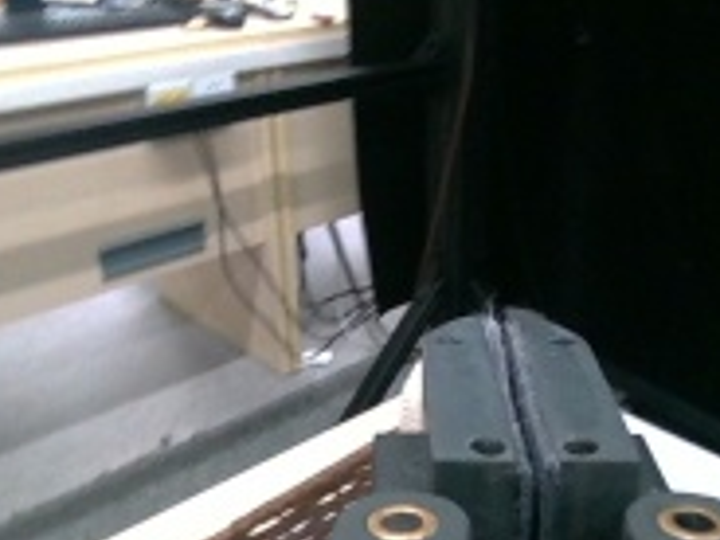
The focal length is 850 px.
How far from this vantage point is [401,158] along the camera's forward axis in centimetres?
165.2

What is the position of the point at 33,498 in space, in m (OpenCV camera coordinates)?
(-0.585, 0.413, 1.532)

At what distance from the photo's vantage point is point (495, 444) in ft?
0.274

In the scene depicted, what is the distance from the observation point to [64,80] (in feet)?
4.443

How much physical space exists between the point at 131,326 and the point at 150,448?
53.3 centimetres

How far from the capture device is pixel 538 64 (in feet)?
4.983

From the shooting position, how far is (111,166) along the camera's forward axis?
4.987 feet

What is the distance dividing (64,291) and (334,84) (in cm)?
60.4

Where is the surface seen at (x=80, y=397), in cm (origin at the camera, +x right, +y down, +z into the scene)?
(-59.7, 27.6, 184.4)

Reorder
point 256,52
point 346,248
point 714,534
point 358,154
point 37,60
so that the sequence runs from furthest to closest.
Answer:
point 346,248
point 358,154
point 256,52
point 37,60
point 714,534

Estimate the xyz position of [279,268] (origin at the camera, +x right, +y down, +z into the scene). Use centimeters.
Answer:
(-16.4, -0.1, 179.7)

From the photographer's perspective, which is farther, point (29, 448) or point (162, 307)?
point (162, 307)

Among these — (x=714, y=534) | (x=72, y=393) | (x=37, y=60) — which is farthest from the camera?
(x=72, y=393)

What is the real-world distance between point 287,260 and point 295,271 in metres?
0.034

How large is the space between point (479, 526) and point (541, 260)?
161.7 cm

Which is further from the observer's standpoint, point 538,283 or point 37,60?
point 538,283

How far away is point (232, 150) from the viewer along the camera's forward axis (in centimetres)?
165.8

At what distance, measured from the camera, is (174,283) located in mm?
2163

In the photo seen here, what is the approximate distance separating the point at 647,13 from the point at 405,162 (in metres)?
0.516

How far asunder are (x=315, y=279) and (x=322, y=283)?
0.88 inches

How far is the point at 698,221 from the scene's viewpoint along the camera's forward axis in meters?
1.361

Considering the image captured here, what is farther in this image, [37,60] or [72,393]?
[72,393]

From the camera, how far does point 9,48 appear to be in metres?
1.456
